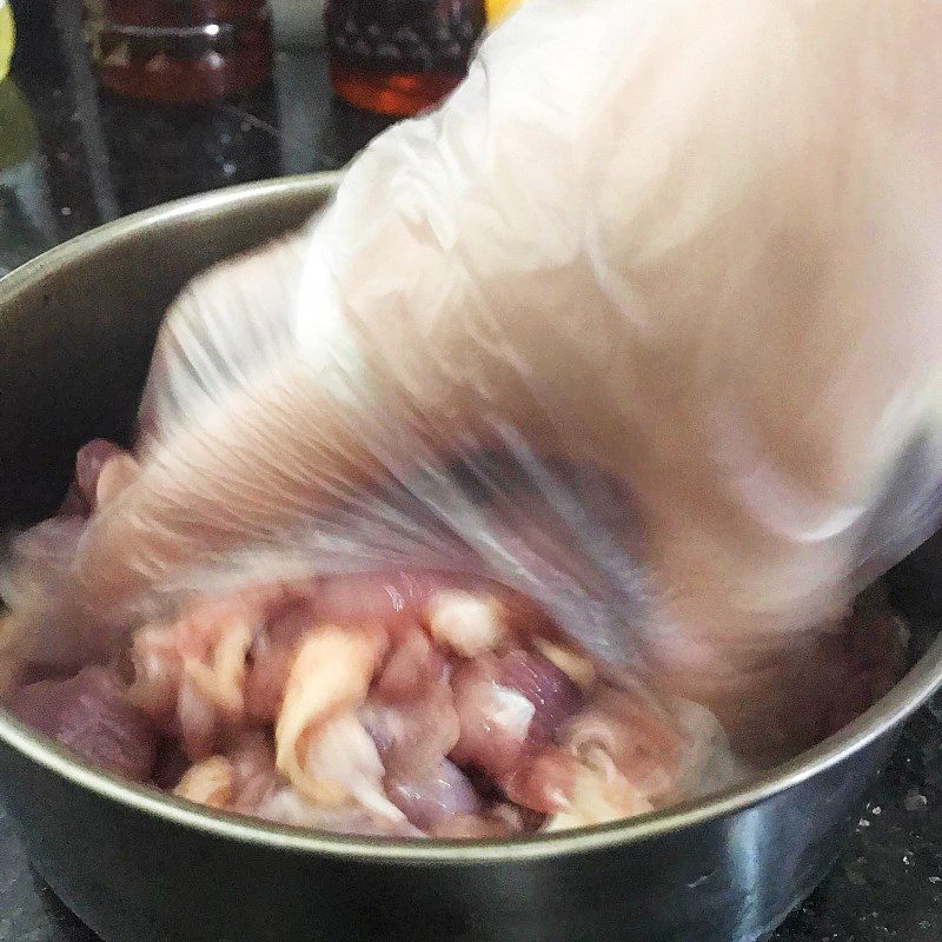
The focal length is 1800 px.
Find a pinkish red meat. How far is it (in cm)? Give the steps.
Position in the image: (92, 721)
Edge pixels: (25, 687), (156, 756)
Span in the image = sqrt((156 - 25)^2 + (756 - 687)^2) = 148 px
Actual span: about 3.9 cm
Distance from the camera = focal length * actual span / span in the image = 1800 * 3.9 / 148 = 47.4 cm
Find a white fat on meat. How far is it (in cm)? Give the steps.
Position in the image: (322, 703)
Edge pixels: (298, 790), (345, 630)
Span in the image = sqrt((345 - 298)^2 + (790 - 630)^2) = 167 px
Actual span: about 4.2 cm
Distance from the camera = focal length * actual span / span in the image = 1800 * 4.2 / 167 = 45.3 cm
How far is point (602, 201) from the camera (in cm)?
38.6
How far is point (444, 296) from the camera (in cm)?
40.8
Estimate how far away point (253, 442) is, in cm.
43.0
